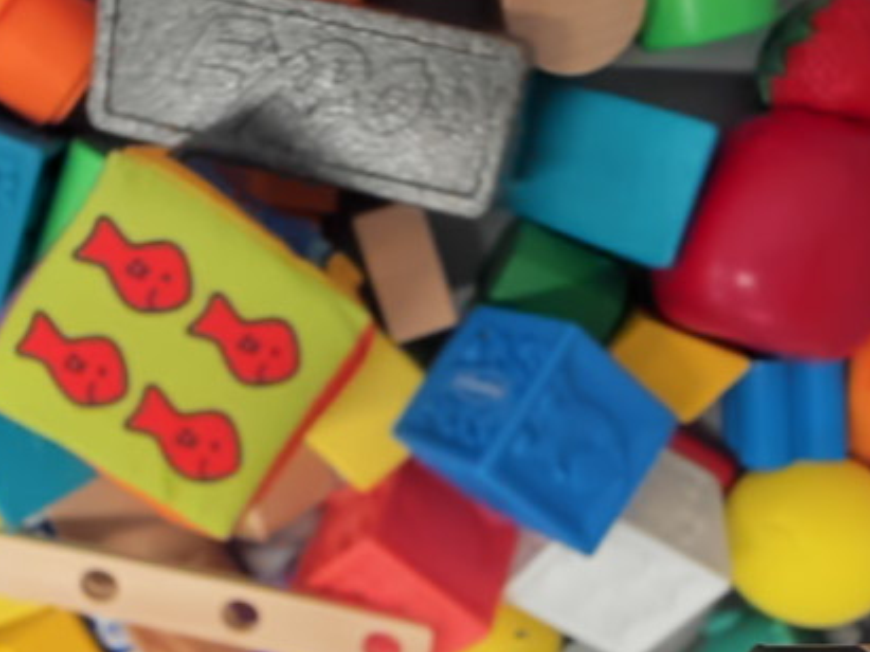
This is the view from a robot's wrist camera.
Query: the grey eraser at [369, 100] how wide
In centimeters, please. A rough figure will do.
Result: Approximately 5 cm
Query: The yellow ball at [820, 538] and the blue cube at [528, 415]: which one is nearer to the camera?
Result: The blue cube
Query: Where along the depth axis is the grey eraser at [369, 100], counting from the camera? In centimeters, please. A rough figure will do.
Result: Approximately 31 cm
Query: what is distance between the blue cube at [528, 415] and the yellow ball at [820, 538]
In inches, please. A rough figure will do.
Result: Approximately 5 in
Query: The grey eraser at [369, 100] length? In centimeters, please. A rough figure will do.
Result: Approximately 13 cm
